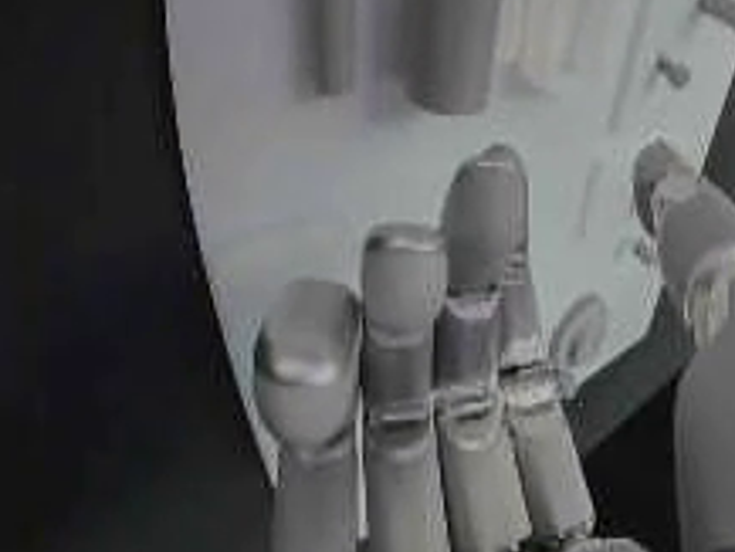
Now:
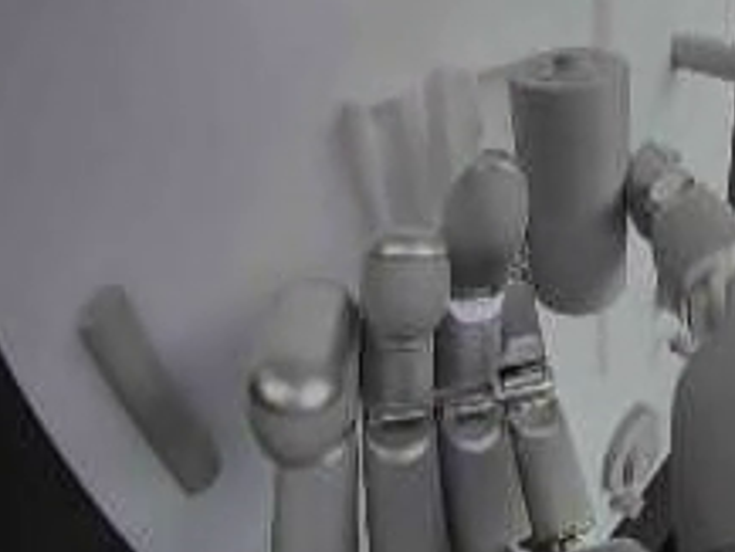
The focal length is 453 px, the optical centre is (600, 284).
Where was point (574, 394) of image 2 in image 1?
[550, 246]
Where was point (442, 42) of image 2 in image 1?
out of view
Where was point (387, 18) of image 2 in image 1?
out of view
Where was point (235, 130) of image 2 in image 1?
out of view
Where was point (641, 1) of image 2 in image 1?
out of view
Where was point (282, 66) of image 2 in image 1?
out of view
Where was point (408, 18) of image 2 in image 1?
out of view
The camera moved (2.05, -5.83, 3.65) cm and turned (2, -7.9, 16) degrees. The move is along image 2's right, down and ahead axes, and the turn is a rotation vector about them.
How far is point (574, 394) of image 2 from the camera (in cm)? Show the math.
Same point in image 1: (550, 246)
Lens distortion: too large to triangulate
Depth by eye ≈ 26.7 cm
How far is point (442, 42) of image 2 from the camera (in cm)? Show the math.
Same point in image 1: out of view, so can't triangulate
Depth by eye ≈ 14.1 cm
